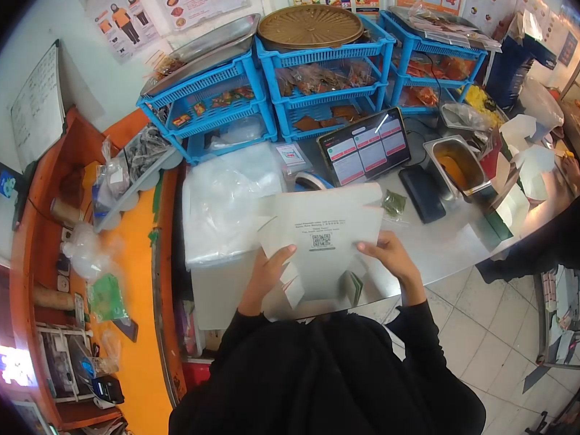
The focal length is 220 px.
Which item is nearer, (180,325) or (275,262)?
(275,262)

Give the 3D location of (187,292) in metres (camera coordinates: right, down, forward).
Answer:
(-0.514, 0.373, 0.984)

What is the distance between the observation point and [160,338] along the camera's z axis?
0.520 m

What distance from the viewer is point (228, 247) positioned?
0.546 metres

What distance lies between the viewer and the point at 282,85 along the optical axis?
502 millimetres

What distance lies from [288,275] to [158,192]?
583 mm

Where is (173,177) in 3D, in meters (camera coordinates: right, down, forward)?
(-0.446, -0.152, 0.761)

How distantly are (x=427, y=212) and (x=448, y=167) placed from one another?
163 mm

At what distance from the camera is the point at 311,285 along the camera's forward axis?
1.480ft

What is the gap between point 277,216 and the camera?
0.964 ft

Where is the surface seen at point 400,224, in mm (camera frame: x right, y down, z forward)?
(282, 17, 525)

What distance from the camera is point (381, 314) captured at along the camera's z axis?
115.6 cm

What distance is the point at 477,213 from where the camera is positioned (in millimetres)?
475

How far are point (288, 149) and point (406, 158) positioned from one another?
13.36 inches

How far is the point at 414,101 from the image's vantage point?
60.4cm

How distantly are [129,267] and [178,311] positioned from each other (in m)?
0.442

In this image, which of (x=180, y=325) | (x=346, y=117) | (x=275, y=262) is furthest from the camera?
(x=180, y=325)

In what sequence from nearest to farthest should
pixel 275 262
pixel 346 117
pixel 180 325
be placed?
pixel 275 262 < pixel 346 117 < pixel 180 325

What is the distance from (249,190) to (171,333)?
1.717 ft

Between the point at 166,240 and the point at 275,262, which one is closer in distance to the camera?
the point at 275,262

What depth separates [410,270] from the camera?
312 millimetres

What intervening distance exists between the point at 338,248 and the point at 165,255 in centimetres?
58.4

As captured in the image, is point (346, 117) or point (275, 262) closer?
point (275, 262)
